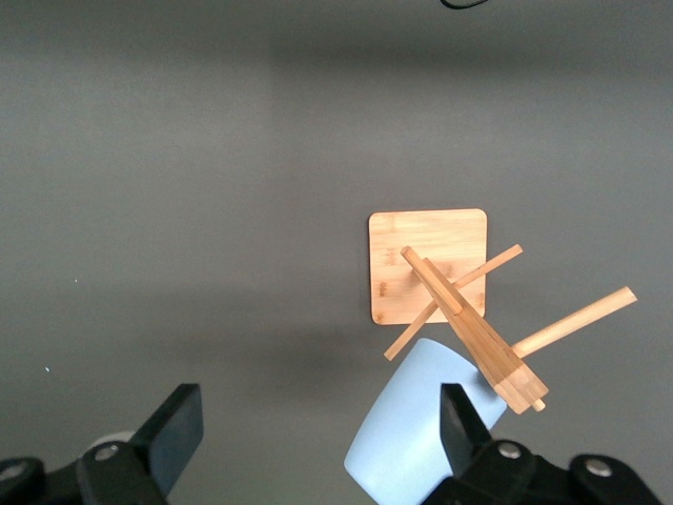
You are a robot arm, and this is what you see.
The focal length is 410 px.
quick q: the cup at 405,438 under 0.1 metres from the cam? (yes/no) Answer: no
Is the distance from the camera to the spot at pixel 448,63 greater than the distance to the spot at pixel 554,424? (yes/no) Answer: no
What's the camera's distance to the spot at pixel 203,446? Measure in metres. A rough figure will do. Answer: About 0.64 metres.
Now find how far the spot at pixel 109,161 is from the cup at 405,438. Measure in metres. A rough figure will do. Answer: Around 0.53 metres, point to point.
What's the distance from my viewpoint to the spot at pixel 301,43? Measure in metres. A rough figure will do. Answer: I'd say 0.53 metres.
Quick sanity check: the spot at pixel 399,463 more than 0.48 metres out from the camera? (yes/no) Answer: no
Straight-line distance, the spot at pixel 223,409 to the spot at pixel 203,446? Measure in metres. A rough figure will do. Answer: Somewhere around 0.07 metres.
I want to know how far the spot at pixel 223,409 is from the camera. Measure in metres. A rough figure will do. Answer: Somewhere near 0.63 metres.
